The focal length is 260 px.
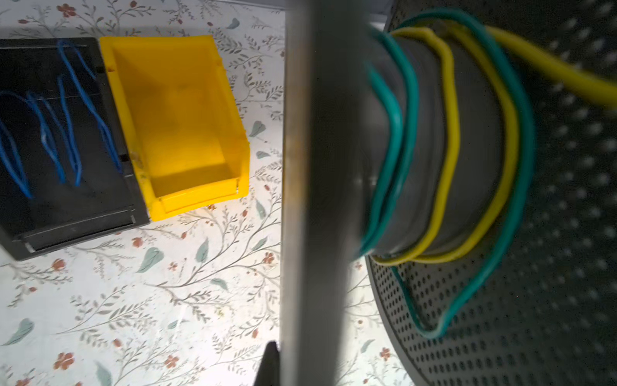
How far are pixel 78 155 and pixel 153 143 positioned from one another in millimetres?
80

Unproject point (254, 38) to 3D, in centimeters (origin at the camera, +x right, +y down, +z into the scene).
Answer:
(-9.1, -23.5, 43.3)

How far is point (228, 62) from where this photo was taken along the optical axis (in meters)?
0.403

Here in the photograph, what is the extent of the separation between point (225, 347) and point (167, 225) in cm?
16.2

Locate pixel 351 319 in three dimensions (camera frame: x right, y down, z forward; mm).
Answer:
(65, 182, 400)

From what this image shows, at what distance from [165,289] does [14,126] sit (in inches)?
9.22

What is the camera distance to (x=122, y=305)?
0.274m

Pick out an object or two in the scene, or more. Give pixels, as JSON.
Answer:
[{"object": "cable", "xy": [448, 107]}]

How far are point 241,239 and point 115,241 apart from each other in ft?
0.489

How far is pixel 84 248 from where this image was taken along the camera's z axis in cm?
27.0

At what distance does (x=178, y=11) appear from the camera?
0.383 metres

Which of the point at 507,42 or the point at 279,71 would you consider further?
the point at 279,71

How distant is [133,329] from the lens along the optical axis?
0.896 feet

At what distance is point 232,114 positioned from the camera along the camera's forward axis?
0.303 m

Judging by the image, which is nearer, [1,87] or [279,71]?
[1,87]

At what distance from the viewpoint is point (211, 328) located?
12.20 inches

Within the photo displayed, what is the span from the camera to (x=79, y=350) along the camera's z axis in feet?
0.813

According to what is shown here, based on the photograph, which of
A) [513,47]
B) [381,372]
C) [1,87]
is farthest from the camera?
[381,372]
